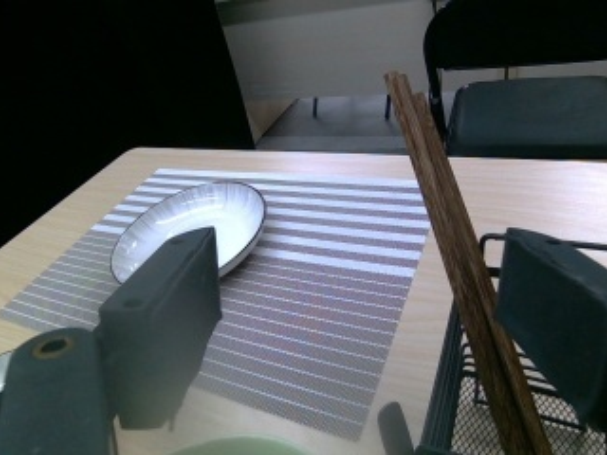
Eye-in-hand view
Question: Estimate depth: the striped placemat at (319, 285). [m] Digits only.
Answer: 0.394

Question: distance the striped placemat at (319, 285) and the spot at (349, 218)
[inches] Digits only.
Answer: 3.8

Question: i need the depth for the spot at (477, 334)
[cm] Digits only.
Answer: 17.8

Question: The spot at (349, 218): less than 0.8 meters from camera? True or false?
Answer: true

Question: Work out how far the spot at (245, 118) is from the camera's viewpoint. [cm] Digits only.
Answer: 158.6

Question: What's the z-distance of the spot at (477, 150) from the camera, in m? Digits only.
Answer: 0.903

